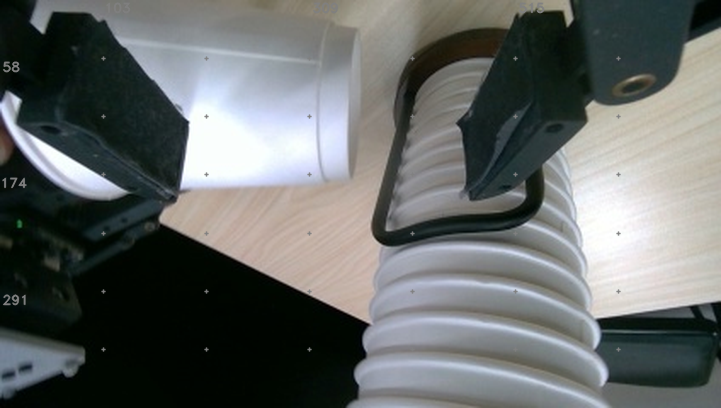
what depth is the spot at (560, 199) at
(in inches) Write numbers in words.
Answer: six inches
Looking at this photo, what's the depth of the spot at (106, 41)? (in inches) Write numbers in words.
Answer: three inches
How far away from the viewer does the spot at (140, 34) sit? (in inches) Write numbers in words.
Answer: five inches
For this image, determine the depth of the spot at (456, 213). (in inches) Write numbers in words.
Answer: six inches
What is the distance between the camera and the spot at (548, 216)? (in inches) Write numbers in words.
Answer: six inches
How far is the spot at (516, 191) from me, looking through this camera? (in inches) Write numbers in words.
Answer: six inches
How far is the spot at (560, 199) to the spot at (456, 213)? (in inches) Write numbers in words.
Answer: two inches
